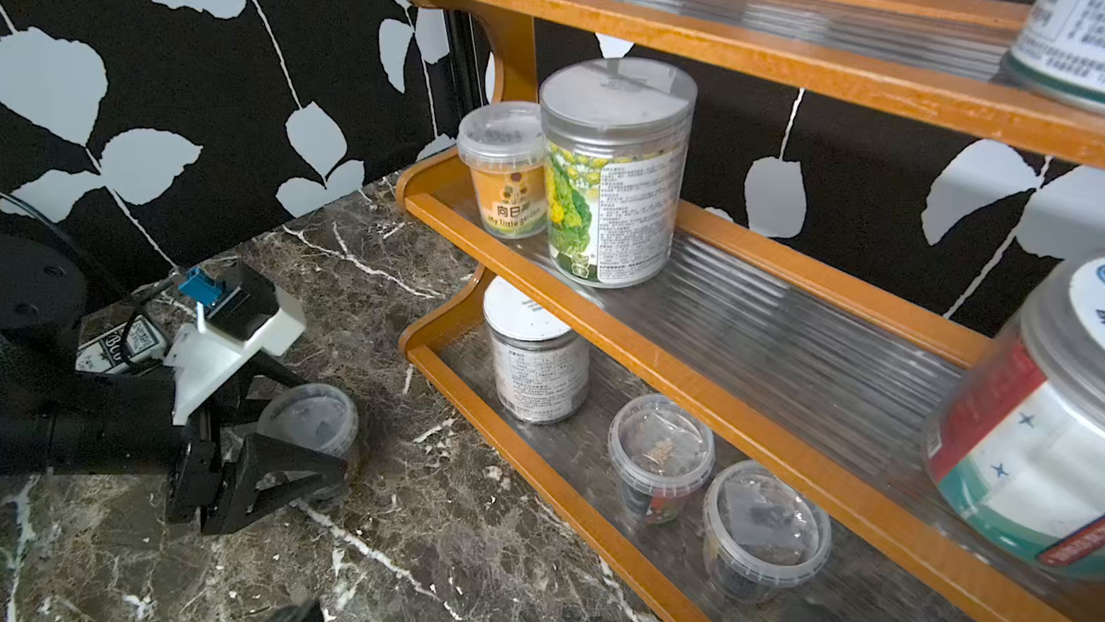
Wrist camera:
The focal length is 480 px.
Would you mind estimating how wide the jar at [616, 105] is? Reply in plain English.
The span of the jar at [616, 105] from edge to edge is 7.7 centimetres.

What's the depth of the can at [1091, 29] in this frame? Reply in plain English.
Measured from the camera, the can at [1091, 29] is 12.7 centimetres away.

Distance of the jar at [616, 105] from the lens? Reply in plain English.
In camera coordinates, the jar at [616, 105] has a depth of 24.7 centimetres.

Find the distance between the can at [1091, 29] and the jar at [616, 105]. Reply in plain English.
The actual distance between the can at [1091, 29] and the jar at [616, 105] is close to 16.7 centimetres.

